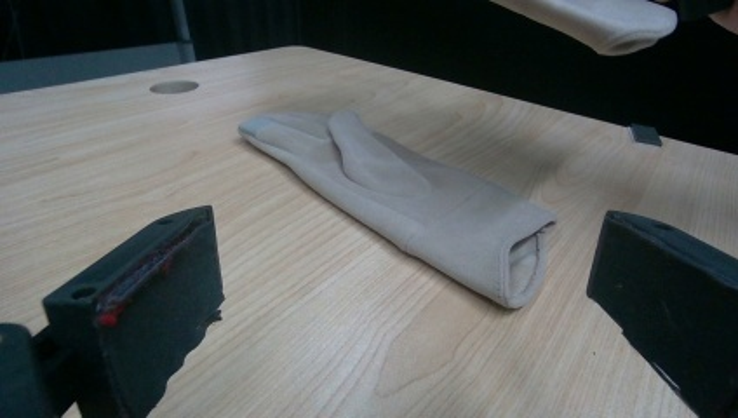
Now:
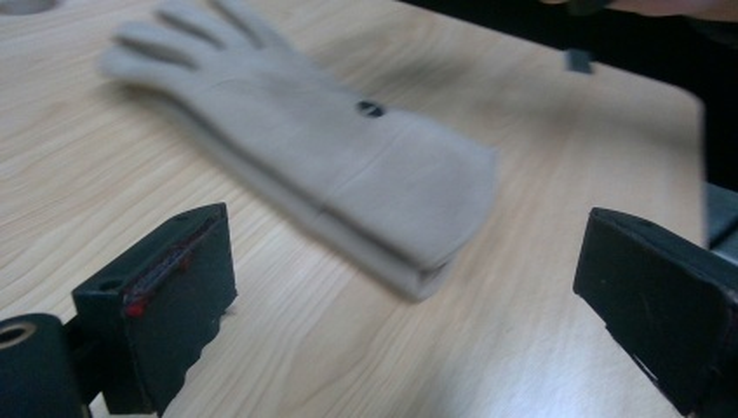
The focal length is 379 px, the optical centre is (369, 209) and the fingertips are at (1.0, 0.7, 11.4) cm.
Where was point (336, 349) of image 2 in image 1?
[424, 351]
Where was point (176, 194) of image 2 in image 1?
[285, 218]
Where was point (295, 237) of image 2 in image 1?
[389, 255]
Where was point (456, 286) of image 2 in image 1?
[537, 311]
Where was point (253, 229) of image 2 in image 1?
[351, 247]
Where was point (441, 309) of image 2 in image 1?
[523, 327]
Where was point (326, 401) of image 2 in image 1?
[415, 393]
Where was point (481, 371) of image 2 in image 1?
[566, 386]
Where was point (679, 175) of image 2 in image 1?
out of view
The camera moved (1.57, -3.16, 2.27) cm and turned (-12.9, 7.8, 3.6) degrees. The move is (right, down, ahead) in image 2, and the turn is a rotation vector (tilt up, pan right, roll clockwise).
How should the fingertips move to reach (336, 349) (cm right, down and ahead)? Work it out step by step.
In image 1: (424, 351)
Lens distortion: small
With the camera's turn undone = (424, 351) rotated by (12.9, -7.8, -3.6) degrees = (376, 257)
Shift in y = 257 − 349 = -92 px
Pixels from centre = 257 − 209 = 48 px
Depth = (focal length × move down − pixels from centre × move ahead) ÷ shift = (379 × (-3.16) − 48 × 2.27) ÷ (-92) = (-1197.64 − 108.96) ÷ (-92) = -1306.6 ÷ (-92) = 14.2 cm
Right of the camera = (x − centre x) × depth ÷ focal length = (336 − 369) × 14.2 ÷ 379 = -1.2 cm
Down from the camera = (y − centre y) × depth ÷ focal length = (349 − 209) × 14.2 ÷ 379 = 5.2 cm
From the fingertips = (right, down, depth) − fingertips = (-1.2, 5.2, 14.2) − (1.0, 0.7, 11.4) = (-2.2, 4.5, 2.8) cm
Between the fingers? no
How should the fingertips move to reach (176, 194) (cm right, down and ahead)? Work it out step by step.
In image 1: (285, 218)
Lens distortion: small
With the camera's turn undone = (285, 218) rotated by (12.9, -7.8, -3.6) degrees = (224, 137)
Shift in y = 137 − 194 = -57 px
Pixels from centre = 137 − 209 = -72 px
Depth = (focal length × move down − pixels from centre × move ahead) ÷ shift = (379 × (-3.16) − (-72) × 2.27) ÷ (-57) = (-1197.64 − (-163.44)) ÷ (-57) = -1034.2 ÷ (-57) = 18.1 cm
Right of the camera = (x − centre x) × depth ÷ focal length = (176 − 369) × 18.1 ÷ 379 = -9.2 cm
Down from the camera = (y − centre y) × depth ÷ focal length = (194 − 209) × 18.1 ÷ 379 = -0.7 cm
From the fingertips = (right, down, depth) − fingertips = (-9.2, -0.7, 18.1) − (1.0, 0.7, 11.4) = (-10.2, -1.4, 6.7) cm
Between the fingers? no
